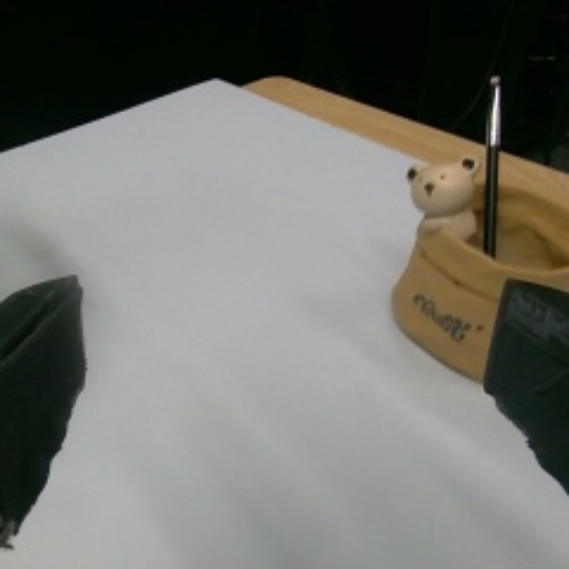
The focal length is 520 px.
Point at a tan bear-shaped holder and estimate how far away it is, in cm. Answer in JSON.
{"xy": [551, 243], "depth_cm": 25.5}
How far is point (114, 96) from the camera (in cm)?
113.5
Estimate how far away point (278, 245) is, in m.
0.367
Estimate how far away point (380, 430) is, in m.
0.248
